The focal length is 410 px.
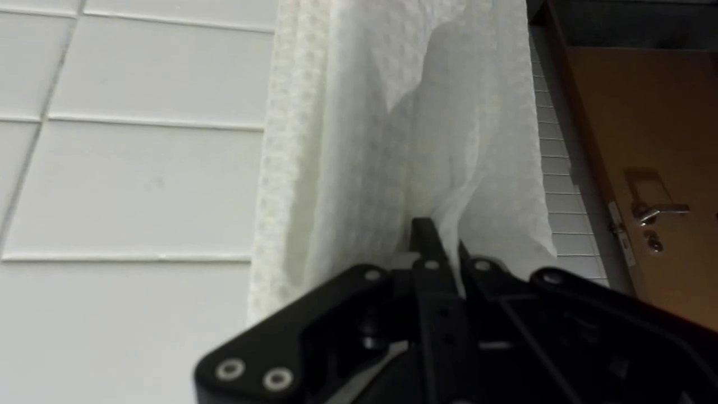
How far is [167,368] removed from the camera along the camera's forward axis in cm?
18.4

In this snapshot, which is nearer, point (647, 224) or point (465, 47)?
point (465, 47)

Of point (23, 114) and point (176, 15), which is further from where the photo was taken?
point (176, 15)

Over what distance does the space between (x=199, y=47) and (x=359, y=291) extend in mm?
211

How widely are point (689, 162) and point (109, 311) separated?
70.60 inches

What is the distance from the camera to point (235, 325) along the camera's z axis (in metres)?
0.20

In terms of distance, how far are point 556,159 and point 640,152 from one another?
26.8cm

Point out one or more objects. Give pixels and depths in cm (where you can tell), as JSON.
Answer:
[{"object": "curtain", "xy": [365, 168]}, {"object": "tiled wall", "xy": [157, 185], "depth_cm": 21.6}]

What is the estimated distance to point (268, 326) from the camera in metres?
0.10

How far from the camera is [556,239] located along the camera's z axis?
139.6cm

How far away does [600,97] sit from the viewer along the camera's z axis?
1.56 metres

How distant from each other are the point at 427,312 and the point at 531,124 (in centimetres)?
13.9

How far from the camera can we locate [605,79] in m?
1.61

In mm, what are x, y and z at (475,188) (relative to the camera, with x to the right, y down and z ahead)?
(53, -6, 187)

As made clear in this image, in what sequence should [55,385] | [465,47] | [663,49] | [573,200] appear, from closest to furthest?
1. [55,385]
2. [465,47]
3. [573,200]
4. [663,49]

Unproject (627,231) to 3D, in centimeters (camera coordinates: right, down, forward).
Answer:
(84.5, 9.3, 130.0)

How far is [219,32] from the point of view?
26.0 centimetres

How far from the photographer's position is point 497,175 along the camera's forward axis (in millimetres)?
191
